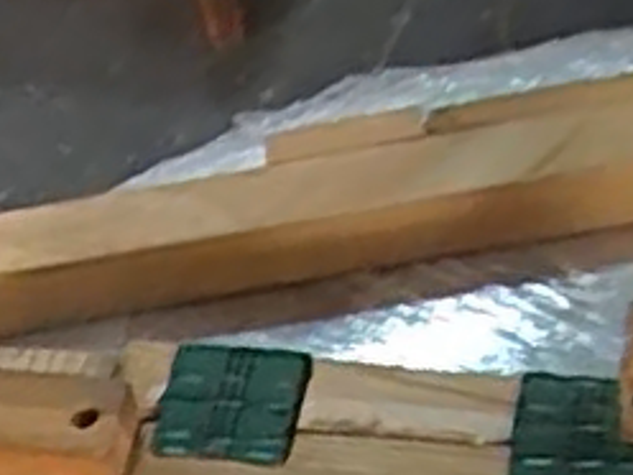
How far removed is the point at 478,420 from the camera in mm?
480

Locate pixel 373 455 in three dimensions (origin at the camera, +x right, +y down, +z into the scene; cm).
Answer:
(1.9, 7.2, 47.6)

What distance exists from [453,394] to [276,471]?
66 mm

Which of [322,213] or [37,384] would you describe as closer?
[37,384]

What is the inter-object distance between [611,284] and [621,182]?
4.2cm

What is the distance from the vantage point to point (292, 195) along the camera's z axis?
59.9cm

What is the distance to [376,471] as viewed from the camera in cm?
47.0

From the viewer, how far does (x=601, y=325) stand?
0.58 metres

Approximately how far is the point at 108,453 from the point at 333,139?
0.20 meters

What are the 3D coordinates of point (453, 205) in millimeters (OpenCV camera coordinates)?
(54, -13, 580)

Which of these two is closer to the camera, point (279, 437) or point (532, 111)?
point (279, 437)

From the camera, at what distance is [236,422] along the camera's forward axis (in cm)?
49.1

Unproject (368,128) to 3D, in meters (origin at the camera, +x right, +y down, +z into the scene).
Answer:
(0.022, -0.045, 0.607)

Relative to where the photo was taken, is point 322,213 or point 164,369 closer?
point 164,369

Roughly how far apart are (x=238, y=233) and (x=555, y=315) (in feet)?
0.43

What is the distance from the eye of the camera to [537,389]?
0.48 m

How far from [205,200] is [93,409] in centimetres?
15.5

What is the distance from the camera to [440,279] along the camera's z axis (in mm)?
604

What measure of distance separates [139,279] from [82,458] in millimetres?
138

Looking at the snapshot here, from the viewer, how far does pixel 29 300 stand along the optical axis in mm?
580

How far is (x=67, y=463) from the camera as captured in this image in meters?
0.46
